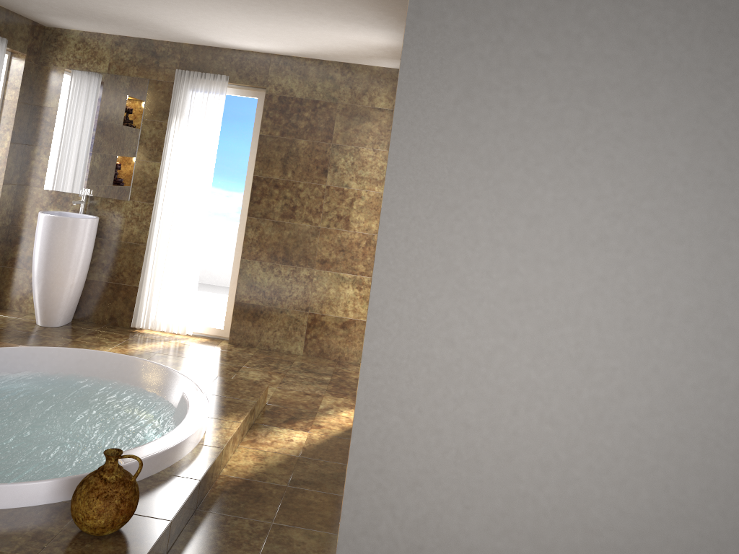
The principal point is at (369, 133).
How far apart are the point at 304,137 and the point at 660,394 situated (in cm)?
419

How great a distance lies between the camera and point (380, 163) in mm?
5302

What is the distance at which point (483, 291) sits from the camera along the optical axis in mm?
1436

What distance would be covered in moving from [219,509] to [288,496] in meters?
0.34

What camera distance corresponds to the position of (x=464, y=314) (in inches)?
56.4

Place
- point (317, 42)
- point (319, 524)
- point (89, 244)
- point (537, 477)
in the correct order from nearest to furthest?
1. point (537, 477)
2. point (319, 524)
3. point (317, 42)
4. point (89, 244)

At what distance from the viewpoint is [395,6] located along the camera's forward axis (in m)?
3.53

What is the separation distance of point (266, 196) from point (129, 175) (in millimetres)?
1218

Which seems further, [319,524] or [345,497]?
[319,524]

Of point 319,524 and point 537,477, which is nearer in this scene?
point 537,477

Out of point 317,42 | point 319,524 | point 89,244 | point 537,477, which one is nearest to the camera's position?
point 537,477

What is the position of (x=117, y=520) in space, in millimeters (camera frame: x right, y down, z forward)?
(-877, 1350, 2176)

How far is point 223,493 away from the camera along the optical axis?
2844 millimetres

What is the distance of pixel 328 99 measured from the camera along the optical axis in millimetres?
5378

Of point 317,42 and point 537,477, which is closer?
point 537,477

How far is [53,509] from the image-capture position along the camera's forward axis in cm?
233

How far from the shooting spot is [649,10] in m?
1.47

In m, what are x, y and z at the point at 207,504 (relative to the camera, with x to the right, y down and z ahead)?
(-0.71, 1.63, 2.73)

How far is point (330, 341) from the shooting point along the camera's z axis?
5193 millimetres

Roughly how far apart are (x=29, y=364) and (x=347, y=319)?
7.72 feet

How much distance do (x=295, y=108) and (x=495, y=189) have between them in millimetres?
4057

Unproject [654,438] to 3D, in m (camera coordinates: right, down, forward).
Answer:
(0.63, 0.68, 1.38)

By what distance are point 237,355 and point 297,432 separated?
4.84 feet
